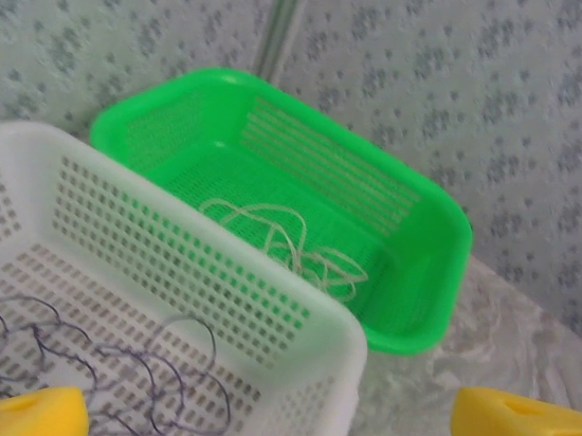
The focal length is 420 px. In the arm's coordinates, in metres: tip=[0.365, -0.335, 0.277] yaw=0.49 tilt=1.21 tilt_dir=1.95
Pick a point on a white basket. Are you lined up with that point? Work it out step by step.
White basket: at (236, 267)
Going straight down, the gripper lands: below the picture
Error right in the picture ≈ 0.022 m
Error up in the picture ≈ 0.184 m
Picture right, in the arm's axes = (cos(yaw), sin(yaw)) = (cos(0.49), sin(0.49)) = (0.882, 0.471)
Picture up, in the arm's axes = (-sin(yaw), cos(yaw)) = (-0.471, 0.882)
Move = error right · picture right + error up · picture up = 0.022 · (0.882, 0.471) + 0.184 · (-0.471, 0.882) = (-0.067, 0.173) m
New position = tip + move = (0.365, -0.335) + (-0.067, 0.173) = (0.298, -0.162) m
Distance to move = √((-0.067)² + 0.173²) = 0.186 m
Lined up (within 0.02 m)? 0.186 ≥ 0.02, so no
